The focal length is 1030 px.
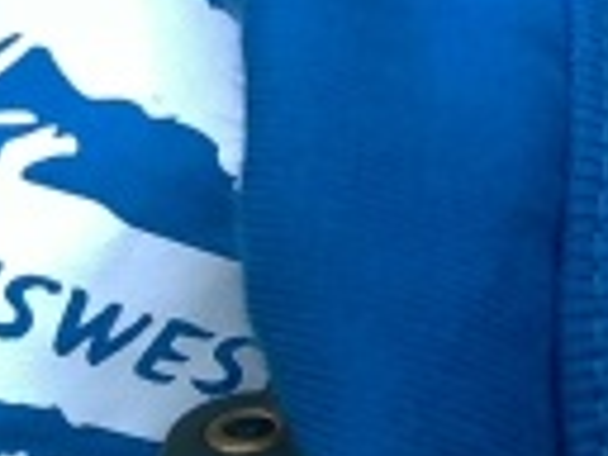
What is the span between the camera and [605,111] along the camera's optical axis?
70 mm

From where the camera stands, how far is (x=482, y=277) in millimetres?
69

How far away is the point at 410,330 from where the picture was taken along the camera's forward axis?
68 millimetres

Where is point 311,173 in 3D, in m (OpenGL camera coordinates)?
(0.001, 0.004, -0.070)

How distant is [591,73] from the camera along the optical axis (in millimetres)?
71

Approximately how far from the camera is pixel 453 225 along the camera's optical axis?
0.229 feet

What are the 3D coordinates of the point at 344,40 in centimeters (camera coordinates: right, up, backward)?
(0.3, 1.3, -7.1)

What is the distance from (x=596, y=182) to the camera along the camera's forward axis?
6.9 cm

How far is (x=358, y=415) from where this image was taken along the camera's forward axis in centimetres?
6.8

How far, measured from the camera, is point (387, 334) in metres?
0.07

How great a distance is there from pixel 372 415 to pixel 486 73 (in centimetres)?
2.5

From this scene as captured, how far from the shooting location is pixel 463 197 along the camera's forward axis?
0.07 meters

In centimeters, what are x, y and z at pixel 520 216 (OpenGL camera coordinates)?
(1.5, 0.1, -7.0)
